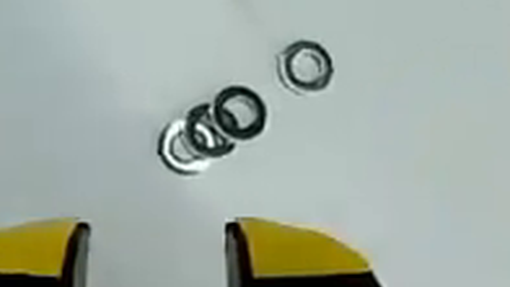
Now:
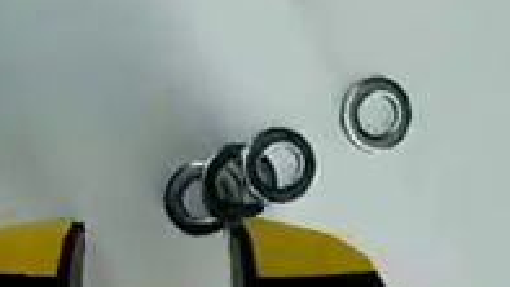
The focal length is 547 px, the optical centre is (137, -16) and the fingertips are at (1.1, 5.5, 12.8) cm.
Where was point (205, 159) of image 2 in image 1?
[182, 117]
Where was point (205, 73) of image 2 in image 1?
[174, 61]
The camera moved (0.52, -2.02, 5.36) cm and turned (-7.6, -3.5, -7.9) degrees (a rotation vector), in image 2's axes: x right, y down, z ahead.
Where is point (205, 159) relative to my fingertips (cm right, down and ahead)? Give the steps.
In image 1: (182, 117)
Lens distortion: small
With the camera's turn undone = (182, 117) rotated by (7.6, 3.5, 7.9) degrees = (201, 50)
Parallax in y = 50 - 159 = -109 px
Pixels from centre = 50 - (-16) = 66 px
Depth = (focal length * move down - pixels from centre * move ahead) / parallax = (547 * (-2.02) - 66 * 5.36) / (-109) = (-1104.94 - 353.76) / (-109) = -1458.7 / (-109) = 13.4 cm
Right of the camera: about 1.7 cm
Down from the camera: about 4.4 cm
Offset = (right, down, depth) - fingertips = (1.7, 4.4, 13.4) - (1.1, 5.5, 12.8) = (0.6, -1.1, 0.6) cm
Between the fingers? maybe
